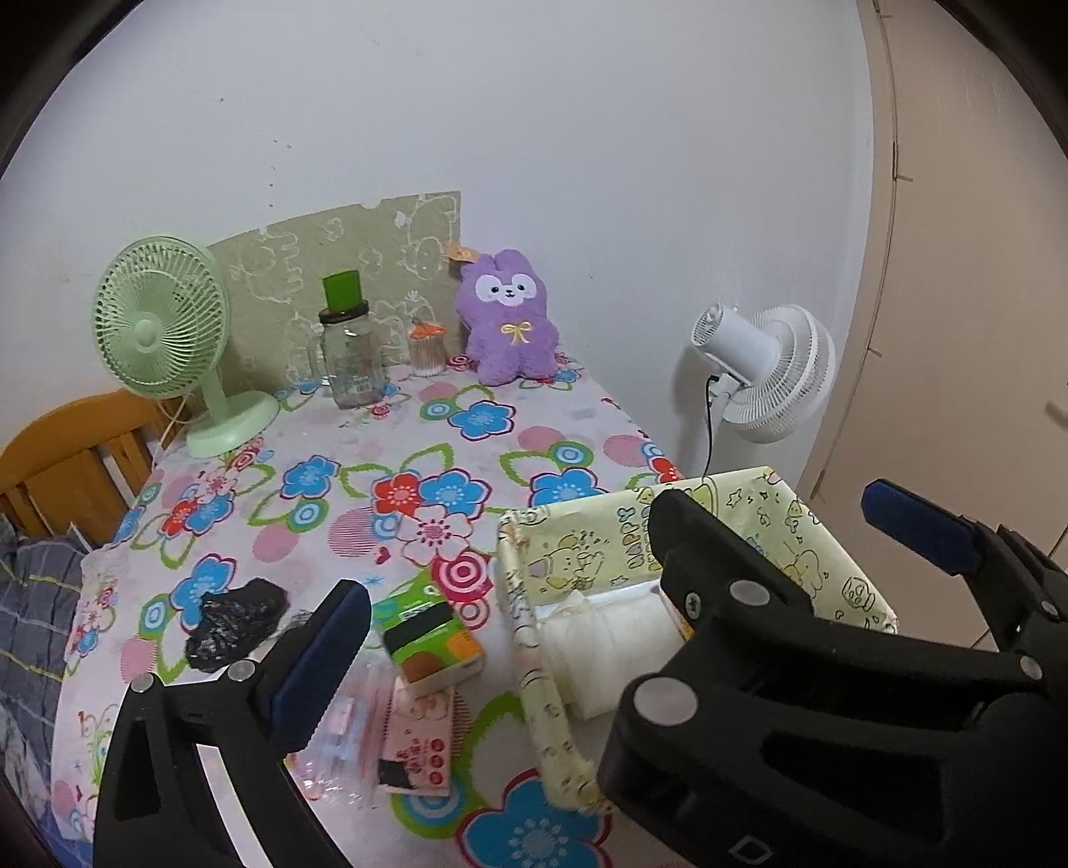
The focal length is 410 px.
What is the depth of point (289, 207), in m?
0.445
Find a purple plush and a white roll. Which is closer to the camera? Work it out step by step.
Purple plush: at (513, 338), depth ~ 54.9 cm
White roll: at (599, 646), depth ~ 22.2 cm
Depths: 22.2 < 54.9
Closer to the camera: white roll
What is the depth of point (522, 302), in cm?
55.4
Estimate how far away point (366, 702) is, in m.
0.208
